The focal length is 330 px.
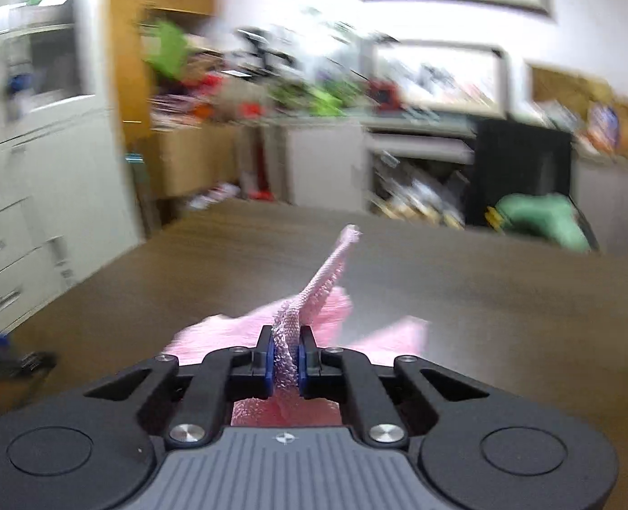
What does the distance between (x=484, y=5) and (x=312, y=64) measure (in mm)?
1156

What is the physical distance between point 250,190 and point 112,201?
2.518 feet

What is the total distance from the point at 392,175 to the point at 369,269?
1.24m

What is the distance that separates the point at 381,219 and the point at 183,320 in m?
0.37

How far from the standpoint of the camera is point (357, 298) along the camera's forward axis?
1.254 ft

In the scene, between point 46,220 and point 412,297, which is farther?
point 46,220

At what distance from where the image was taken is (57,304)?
375 millimetres

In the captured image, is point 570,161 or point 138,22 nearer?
point 570,161

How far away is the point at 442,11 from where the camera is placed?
1481 millimetres

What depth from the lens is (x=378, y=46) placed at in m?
1.57

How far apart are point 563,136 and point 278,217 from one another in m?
1.14

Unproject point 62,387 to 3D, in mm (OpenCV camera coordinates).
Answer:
(-250, 135, 248)

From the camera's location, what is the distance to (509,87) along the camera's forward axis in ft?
5.03

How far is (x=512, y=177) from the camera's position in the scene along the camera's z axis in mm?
1115

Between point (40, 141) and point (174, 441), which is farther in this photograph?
point (40, 141)

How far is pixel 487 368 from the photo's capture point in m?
0.27

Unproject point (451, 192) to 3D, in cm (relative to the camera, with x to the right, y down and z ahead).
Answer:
(70.3, -31.4, 159.0)

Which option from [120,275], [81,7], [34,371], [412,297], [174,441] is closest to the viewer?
[174,441]

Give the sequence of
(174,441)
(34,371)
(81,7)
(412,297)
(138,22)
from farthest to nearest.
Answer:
1. (138,22)
2. (81,7)
3. (412,297)
4. (34,371)
5. (174,441)

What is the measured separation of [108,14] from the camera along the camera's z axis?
115.5 centimetres

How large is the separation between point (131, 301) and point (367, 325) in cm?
29.2

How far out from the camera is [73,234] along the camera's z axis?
0.99 meters

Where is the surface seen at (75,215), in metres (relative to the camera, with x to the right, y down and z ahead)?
(-0.853, -0.145, 0.982)
